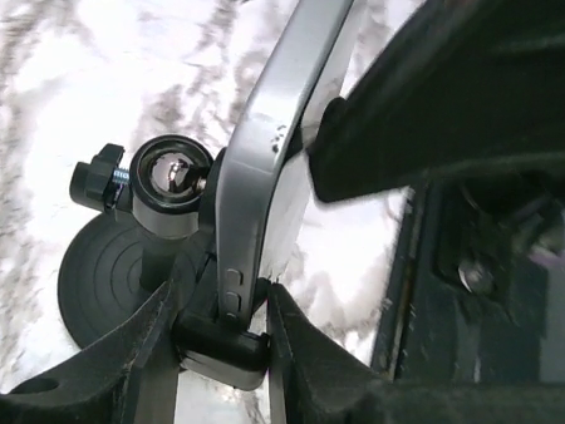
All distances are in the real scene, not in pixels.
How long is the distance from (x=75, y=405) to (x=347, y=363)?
0.047 m

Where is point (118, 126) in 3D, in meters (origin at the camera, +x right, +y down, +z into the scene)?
(-0.118, -0.062, 0.349)

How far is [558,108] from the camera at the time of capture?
86mm

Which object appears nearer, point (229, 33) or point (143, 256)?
point (143, 256)

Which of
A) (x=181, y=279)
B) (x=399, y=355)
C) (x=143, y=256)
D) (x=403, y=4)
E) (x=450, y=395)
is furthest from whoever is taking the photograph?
(x=403, y=4)

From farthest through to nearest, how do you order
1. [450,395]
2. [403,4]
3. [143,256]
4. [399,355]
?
[403,4] > [399,355] > [143,256] > [450,395]

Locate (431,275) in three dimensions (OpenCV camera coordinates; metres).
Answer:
(0.119, 0.051, 0.403)

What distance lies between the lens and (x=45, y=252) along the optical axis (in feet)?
0.967

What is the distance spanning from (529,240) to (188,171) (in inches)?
15.68

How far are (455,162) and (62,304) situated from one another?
0.252 metres

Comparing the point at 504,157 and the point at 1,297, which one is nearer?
the point at 504,157

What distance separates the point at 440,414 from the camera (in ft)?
0.106

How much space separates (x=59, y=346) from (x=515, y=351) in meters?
0.344

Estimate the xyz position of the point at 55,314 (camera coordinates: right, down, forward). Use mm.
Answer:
(-136, 61, 283)

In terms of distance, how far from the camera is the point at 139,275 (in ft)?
0.944

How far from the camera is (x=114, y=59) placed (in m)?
0.370

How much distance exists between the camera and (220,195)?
0.092 meters

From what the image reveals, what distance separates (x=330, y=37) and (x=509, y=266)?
402 mm

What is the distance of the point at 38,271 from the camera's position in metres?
0.289

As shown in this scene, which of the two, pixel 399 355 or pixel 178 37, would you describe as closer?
pixel 399 355

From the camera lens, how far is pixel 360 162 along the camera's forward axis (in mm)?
86

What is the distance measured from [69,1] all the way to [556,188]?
0.395m

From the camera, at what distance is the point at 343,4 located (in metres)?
0.090
